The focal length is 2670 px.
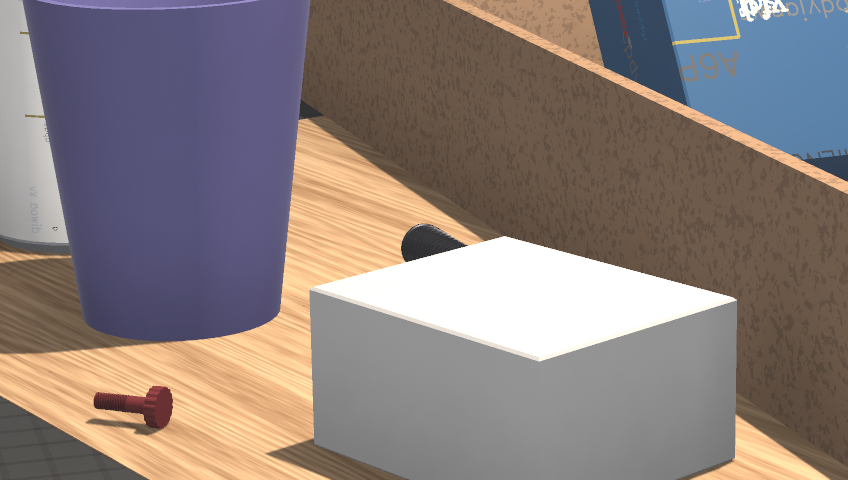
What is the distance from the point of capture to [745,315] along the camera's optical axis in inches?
30.22

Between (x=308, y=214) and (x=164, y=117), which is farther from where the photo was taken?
(x=308, y=214)

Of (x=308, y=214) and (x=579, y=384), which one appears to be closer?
(x=579, y=384)

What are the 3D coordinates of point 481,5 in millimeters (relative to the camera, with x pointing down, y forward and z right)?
(-105, 1200, 26)

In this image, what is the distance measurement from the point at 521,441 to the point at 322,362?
7.8 centimetres

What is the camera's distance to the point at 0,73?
92.5cm

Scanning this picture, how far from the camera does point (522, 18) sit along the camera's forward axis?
3.966 feet

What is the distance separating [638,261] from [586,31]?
1.304 feet

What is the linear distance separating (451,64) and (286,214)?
152 millimetres

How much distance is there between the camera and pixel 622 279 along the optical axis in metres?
0.73

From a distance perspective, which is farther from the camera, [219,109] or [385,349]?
[219,109]

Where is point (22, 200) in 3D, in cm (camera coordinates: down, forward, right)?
(-1.4, 93.3, -14.0)

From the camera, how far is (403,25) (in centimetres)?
102.9

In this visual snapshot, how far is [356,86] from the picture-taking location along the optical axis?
109.3 centimetres

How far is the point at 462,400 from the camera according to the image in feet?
2.26

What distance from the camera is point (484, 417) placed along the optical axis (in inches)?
26.96

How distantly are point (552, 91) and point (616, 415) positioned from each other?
0.732ft

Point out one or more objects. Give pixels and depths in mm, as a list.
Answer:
- box [523, 368]: 670 mm
